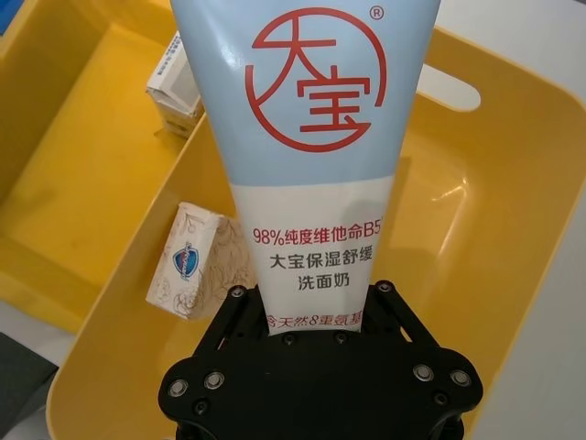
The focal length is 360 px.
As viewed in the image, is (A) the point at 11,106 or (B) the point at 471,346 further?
(A) the point at 11,106

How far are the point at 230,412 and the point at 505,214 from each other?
0.716ft

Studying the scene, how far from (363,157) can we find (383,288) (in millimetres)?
77

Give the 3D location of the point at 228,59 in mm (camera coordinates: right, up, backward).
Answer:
(-15, 36, -81)

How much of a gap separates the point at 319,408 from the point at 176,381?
45mm

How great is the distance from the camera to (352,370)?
0.353ft

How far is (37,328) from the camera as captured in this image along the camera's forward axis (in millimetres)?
312

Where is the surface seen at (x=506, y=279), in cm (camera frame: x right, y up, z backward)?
(12.3, -3.5, -20.8)

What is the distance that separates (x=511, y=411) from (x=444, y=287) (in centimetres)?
11.5

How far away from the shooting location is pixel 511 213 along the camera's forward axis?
23.2cm

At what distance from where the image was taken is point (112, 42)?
1.084 ft

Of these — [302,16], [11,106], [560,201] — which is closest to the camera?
[302,16]

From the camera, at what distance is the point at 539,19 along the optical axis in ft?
1.05

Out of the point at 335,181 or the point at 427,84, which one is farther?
the point at 427,84

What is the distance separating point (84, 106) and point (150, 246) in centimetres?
19.7

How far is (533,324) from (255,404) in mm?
276

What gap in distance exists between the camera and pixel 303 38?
7.9 cm

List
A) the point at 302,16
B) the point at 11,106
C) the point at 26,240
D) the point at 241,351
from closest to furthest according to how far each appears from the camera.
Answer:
the point at 302,16
the point at 241,351
the point at 11,106
the point at 26,240

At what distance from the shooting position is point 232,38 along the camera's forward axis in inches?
3.09

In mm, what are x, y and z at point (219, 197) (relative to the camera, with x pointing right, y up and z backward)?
(-52, 15, -250)

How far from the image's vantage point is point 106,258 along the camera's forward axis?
0.31 metres

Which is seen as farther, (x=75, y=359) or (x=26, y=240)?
(x=26, y=240)

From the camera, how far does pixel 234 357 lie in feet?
0.38
